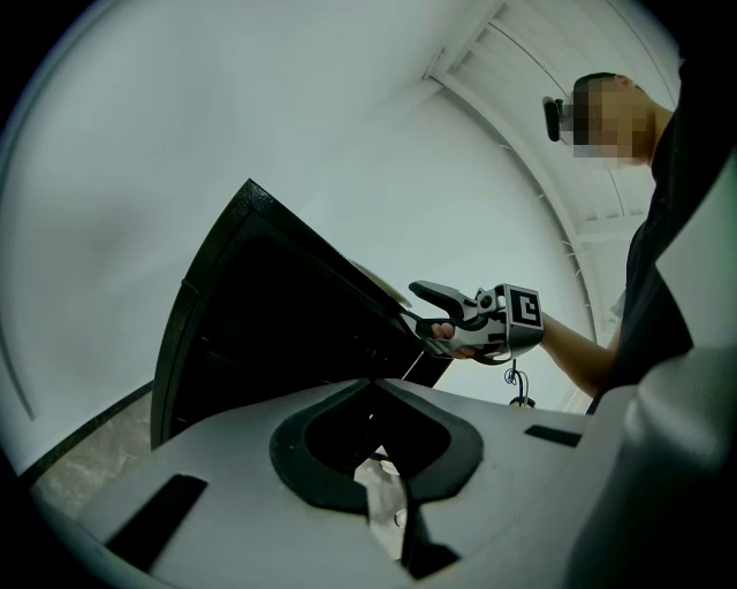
How far does the point at (x=206, y=303) lie from the point of view of this shot? A rough figure will do.
=> About 13 cm.
Between the point at (x=487, y=304) and the point at (x=513, y=350), which is nearer the lens?
=> The point at (x=513, y=350).
Let me know the depth of the point at (x=445, y=298). A rough figure will do.
=> About 25 cm.
Any idea how far the point at (x=453, y=431) is from the point at (x=248, y=230)? A rough figure will do.
=> About 20 cm.
What distance separates the point at (x=248, y=230) from the camera? A rough figure will do.
=> About 14 cm.
Which of the two, the point at (x=449, y=304) or the point at (x=453, y=431), is further from the camera?
=> The point at (x=449, y=304).
